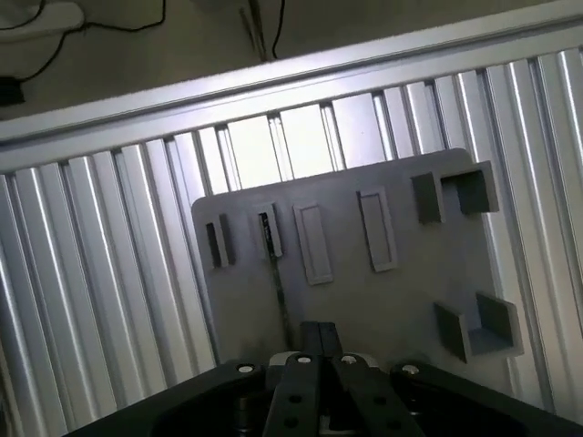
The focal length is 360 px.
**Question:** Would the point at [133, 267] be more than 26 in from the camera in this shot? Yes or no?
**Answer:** No

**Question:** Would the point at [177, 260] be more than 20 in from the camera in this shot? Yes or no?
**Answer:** No

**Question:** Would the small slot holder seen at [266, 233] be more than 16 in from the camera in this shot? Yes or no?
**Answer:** No

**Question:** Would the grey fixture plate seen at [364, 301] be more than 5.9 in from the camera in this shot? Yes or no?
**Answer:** Yes

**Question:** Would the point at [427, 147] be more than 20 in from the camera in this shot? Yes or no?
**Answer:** No

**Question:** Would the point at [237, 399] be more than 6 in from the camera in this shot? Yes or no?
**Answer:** No

